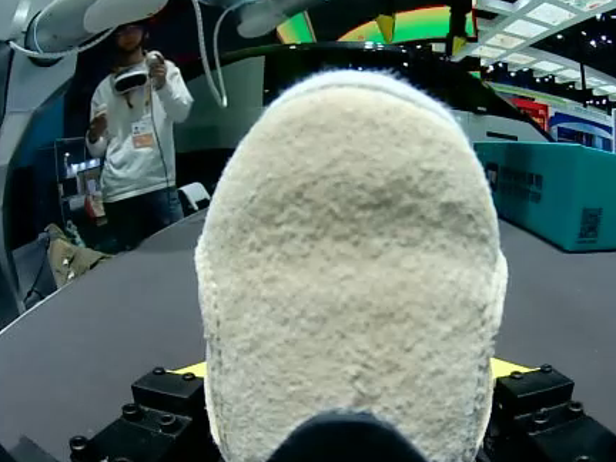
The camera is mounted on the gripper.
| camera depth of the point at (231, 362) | 57 millimetres |
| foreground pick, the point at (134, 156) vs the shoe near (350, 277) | the shoe near (350, 277) |
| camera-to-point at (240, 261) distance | 59 millimetres |
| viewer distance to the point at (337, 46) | 2308 millimetres |
